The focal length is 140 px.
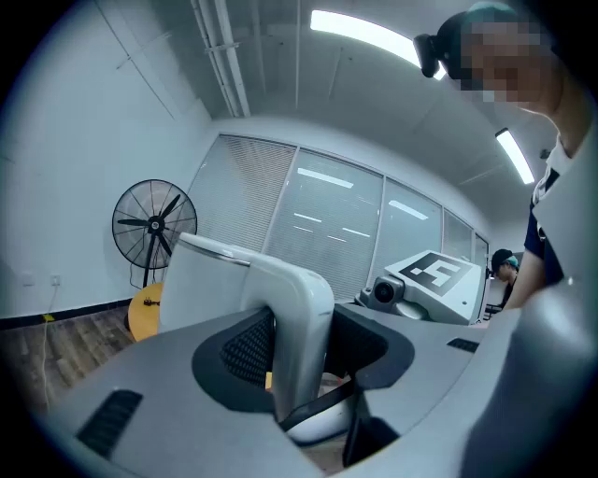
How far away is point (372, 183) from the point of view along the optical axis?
56.61 inches

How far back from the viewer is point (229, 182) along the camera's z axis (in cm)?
135.0

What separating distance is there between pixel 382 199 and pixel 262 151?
4.775ft

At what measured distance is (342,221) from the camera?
135.6cm

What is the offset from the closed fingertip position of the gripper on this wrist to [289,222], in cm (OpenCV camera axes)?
(-10.6, -20.4, 121.6)

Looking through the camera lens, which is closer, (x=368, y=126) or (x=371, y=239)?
(x=371, y=239)

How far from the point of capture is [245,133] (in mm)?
1424

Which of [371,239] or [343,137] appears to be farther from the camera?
[343,137]

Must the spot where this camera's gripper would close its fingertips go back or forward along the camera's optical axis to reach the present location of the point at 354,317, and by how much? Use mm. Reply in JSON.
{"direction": "back", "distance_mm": 42}

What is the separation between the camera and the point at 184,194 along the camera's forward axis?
1017 millimetres

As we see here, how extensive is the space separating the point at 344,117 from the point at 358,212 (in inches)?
54.83

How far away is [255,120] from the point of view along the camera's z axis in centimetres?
146.2

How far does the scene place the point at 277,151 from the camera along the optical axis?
142.6 cm

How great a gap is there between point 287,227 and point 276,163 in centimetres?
71.9

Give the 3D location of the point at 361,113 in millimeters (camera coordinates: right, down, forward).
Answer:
(879, -1793, 1524)

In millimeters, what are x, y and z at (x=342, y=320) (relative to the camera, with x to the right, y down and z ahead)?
(25, 48, 73)

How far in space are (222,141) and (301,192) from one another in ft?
4.029

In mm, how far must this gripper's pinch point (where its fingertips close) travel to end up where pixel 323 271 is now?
1219

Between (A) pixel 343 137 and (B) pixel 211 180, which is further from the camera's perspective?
(A) pixel 343 137

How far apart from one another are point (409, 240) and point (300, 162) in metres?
1.510

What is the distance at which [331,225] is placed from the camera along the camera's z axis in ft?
4.412

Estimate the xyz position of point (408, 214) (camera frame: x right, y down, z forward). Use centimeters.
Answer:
(129.6, -28.9, 141.8)

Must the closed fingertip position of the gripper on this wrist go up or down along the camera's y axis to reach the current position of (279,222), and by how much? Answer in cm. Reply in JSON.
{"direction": "up", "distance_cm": 20.4}

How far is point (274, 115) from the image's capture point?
4.867ft

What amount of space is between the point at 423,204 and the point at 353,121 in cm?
144.7
